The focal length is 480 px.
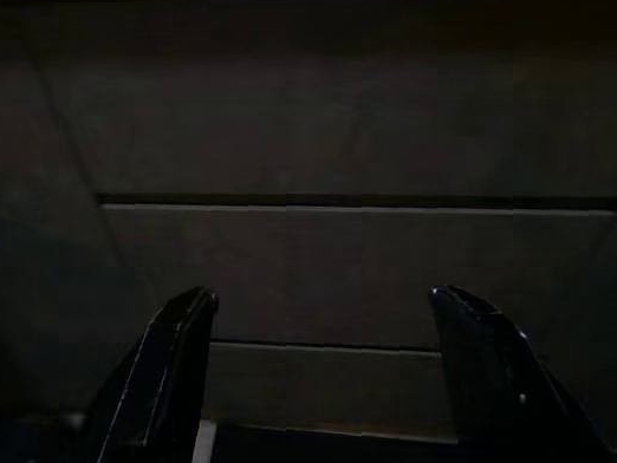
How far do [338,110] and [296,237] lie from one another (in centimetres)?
14.9

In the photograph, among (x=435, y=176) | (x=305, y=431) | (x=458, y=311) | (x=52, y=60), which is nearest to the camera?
(x=458, y=311)

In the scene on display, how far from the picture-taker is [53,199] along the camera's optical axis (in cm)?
45.6

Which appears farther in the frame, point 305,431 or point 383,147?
point 305,431

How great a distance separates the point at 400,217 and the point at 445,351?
0.356 meters

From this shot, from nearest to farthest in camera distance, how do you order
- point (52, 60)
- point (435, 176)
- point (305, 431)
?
point (52, 60) → point (435, 176) → point (305, 431)

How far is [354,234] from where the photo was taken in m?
0.472

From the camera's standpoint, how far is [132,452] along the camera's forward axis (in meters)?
0.063

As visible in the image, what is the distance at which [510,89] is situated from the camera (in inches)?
14.16

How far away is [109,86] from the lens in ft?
1.218

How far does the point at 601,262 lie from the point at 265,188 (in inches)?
13.43

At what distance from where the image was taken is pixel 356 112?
377mm

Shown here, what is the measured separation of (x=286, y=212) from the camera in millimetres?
456

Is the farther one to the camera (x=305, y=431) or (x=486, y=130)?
(x=305, y=431)

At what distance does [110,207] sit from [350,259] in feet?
0.801

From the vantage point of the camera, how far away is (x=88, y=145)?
0.411 meters

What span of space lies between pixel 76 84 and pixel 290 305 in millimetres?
321

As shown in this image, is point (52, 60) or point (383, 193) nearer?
point (52, 60)

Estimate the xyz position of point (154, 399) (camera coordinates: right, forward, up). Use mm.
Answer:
(-23, 69, -25)

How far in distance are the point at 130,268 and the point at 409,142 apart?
1.077ft

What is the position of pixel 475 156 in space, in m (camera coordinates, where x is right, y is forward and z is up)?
(0.137, 0.403, 0.062)

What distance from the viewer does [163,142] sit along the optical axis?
0.406 meters

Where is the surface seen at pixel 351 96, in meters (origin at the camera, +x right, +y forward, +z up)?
(0.032, 0.367, 0.102)
